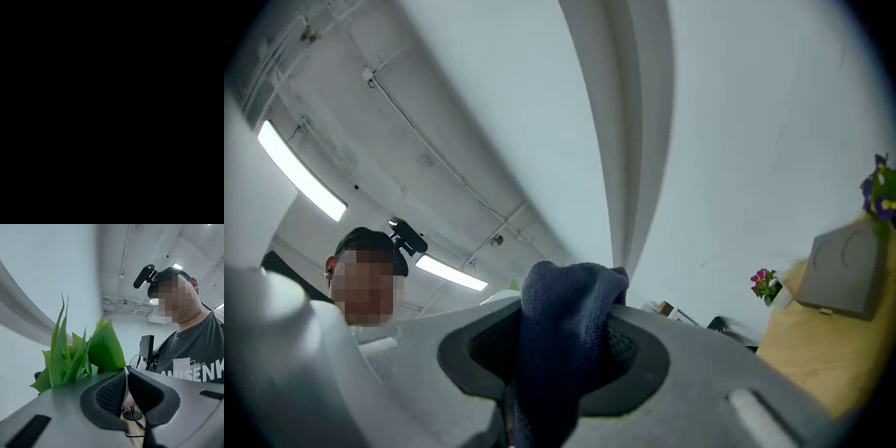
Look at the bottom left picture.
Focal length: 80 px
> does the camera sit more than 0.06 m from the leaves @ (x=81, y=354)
yes
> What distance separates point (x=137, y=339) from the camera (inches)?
Somewhere near 104.1 in.
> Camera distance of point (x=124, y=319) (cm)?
Around 286.7 cm.
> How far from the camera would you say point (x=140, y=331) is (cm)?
It's 273.3 cm away.
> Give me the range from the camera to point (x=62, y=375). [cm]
Its depth is about 9.3 cm.
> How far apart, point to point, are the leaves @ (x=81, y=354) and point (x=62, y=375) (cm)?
3.8 cm or so.
